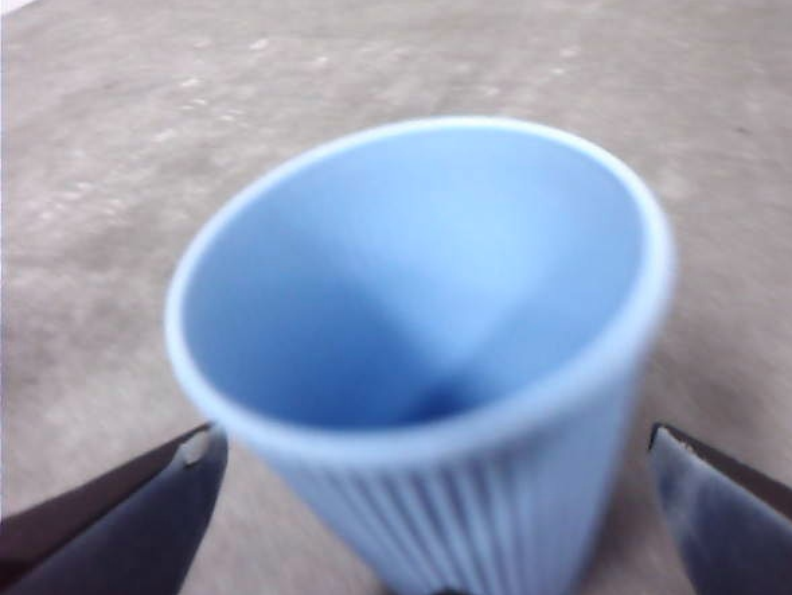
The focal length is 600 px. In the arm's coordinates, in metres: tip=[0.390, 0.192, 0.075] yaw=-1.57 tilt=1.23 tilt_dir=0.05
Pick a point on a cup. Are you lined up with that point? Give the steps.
Cup: at (444, 403)
Spot straight below the gripper: (462, 559)
Offset right in the image: about -0.001 m
Offset up in the image: about 0.021 m
Image right, in the arm's axes = (cos(yaw), sin(yaw)) = (cos(-1.57), sin(-1.57)) = (0.001, -1.000)
Image up, in the arm's axes = (-sin(yaw), cos(yaw)) = (1.000, 0.001)
Move = offset right * image right + offset up * image up = -0.001 * (0.001, -1.000) + 0.021 * (1.000, 0.001) = (0.021, 0.001) m
New position = tip + move = (0.390, 0.192) + (0.021, 0.001) = (0.411, 0.193) m
Length of the move = sqrt(0.021^2 + 0.001^2) = 0.021 m
Lined up (within 0.02 m)? 0.021 >= 0.02, so no
